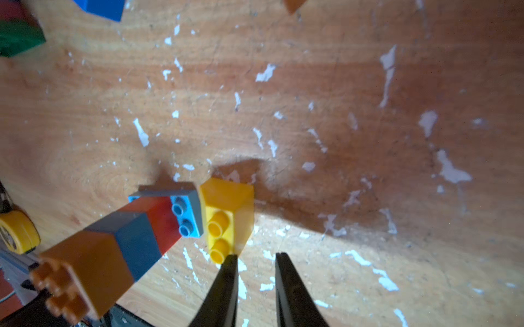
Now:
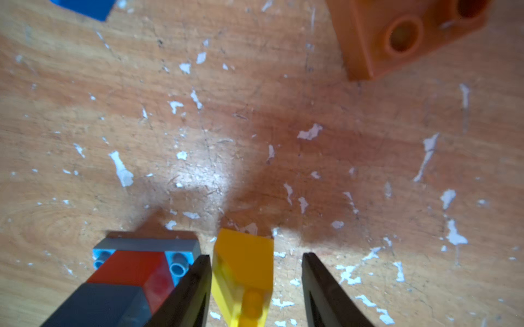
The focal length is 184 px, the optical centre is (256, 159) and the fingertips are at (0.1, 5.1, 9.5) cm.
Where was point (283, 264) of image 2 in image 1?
[266, 213]
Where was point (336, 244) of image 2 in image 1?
[312, 188]
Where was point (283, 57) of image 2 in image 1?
[232, 10]
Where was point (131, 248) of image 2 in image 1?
[149, 195]
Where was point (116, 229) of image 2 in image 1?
[143, 183]
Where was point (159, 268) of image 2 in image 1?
[165, 209]
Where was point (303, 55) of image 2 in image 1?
[247, 3]
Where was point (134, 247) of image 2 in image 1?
[152, 195]
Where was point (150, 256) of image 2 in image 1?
[159, 199]
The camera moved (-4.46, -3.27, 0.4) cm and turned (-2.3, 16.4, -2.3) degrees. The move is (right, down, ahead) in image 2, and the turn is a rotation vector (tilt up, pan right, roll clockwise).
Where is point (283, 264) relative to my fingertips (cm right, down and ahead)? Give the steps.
Same point in image 1: (266, 213)
Lens distortion: small
With the camera's turn undone = (266, 213) rotated by (2.3, -16.4, 2.3) degrees = (211, 206)
Disparity in x = 211 - 283 = -72 px
Pixels from centre = 211 - 256 = -45 px
Depth = (focal length * move right - pixels from centre * move ahead) / disparity = (184 * (-4.46) - (-45) * 0.4) / (-72) = (-820.64 - (-18)) / (-72) = -802.64 / (-72) = 11.1 cm
Right of the camera: about 1.7 cm
Down from the camera: about 5.9 cm
From the fingertips = (right, down, depth) - fingertips = (1.7, 5.9, 11.1) - (0.1, 5.1, 9.5) = (1.6, 0.8, 1.6) cm
Would the fingertips close on that exact spot? maybe
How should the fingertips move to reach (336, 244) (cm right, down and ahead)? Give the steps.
Same point in image 1: (312, 188)
Lens distortion: small
With the camera's turn undone = (312, 188) rotated by (2.3, -16.4, 2.3) degrees = (257, 180)
Disparity in x = 257 - 336 = -79 px
Pixels from centre = 257 - 256 = 1 px
Depth = (focal length * move right - pixels from centre * move ahead) / disparity = (184 * (-4.46) - 1 * 0.4) / (-79) = (-820.64 - 0.4) / (-79) = -821.04 / (-79) = 10.4 cm
Right of the camera: about 4.6 cm
Down from the camera: about 4.5 cm
From the fingertips = (right, down, depth) - fingertips = (4.6, 4.5, 10.4) - (0.1, 5.1, 9.5) = (4.5, -0.6, 0.9) cm
Would the fingertips close on that exact spot? maybe
